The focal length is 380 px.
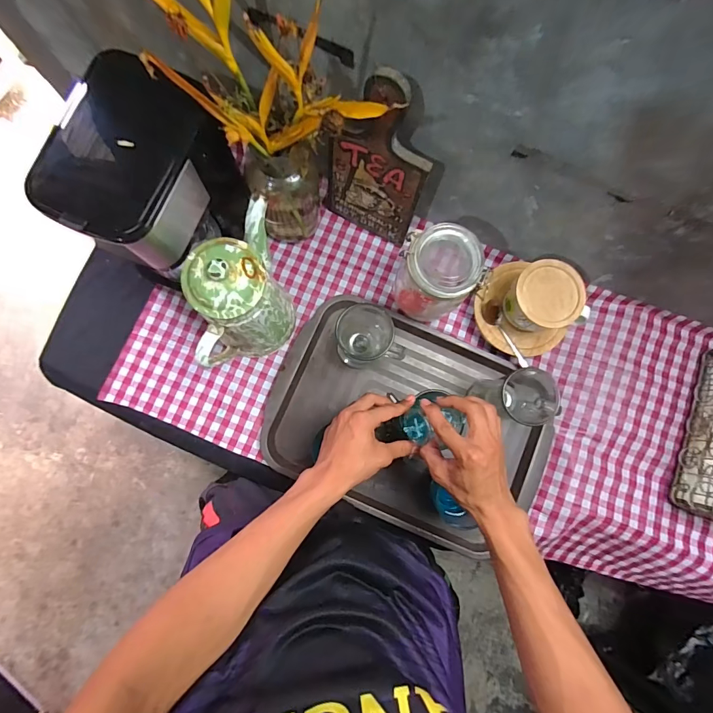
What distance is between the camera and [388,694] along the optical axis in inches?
10.59

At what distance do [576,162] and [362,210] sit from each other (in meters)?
0.297

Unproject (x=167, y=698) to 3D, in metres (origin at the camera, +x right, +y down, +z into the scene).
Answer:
(-0.137, 0.249, 0.278)

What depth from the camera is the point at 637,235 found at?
0.482 m

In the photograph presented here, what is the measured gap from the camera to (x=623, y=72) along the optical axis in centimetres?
32.3

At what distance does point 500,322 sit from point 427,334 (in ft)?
0.379

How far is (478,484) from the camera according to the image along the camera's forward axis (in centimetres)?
39.4

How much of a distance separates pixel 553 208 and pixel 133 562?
1.393 m

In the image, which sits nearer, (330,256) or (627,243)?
(627,243)

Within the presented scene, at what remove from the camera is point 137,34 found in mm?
497

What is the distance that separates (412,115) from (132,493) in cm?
127.3

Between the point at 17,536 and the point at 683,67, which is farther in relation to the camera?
the point at 17,536

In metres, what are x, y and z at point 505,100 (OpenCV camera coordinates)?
(0.150, -0.258, 0.385)

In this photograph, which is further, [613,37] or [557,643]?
[557,643]

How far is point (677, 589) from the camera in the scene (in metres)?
0.614

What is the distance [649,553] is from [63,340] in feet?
3.106

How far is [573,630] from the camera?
0.344 m

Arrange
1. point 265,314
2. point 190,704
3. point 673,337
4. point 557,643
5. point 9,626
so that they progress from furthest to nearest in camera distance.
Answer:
point 9,626 > point 673,337 > point 265,314 > point 557,643 > point 190,704

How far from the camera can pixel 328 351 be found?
2.053 ft

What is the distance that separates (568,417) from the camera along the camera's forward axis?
1.987 feet

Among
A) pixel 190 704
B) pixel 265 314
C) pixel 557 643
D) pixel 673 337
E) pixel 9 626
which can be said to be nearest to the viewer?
pixel 190 704

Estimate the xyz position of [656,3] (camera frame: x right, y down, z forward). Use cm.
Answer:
(21.4, -25.2, 27.3)

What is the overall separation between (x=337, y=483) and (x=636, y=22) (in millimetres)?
462
